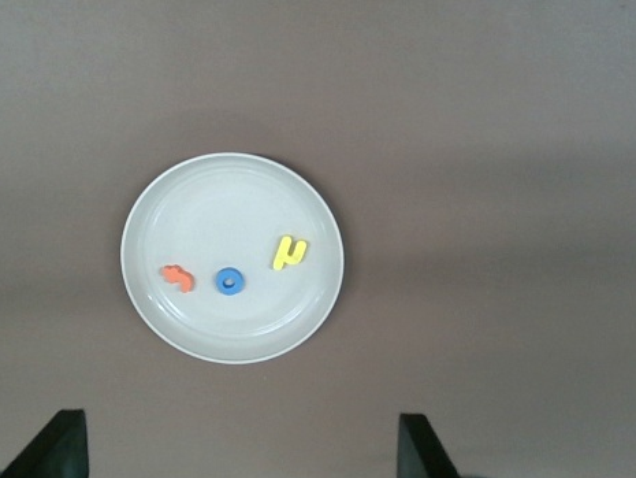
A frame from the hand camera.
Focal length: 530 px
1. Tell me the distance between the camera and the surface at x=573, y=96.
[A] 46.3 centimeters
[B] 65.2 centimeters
A
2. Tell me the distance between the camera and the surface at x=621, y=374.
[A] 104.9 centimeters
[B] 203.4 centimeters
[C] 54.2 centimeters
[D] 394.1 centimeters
C
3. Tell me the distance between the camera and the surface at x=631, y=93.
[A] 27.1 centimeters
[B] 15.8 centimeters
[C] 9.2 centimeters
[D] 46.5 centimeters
D
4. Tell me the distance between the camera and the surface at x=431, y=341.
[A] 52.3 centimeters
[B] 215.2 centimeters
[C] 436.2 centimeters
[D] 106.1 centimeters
A
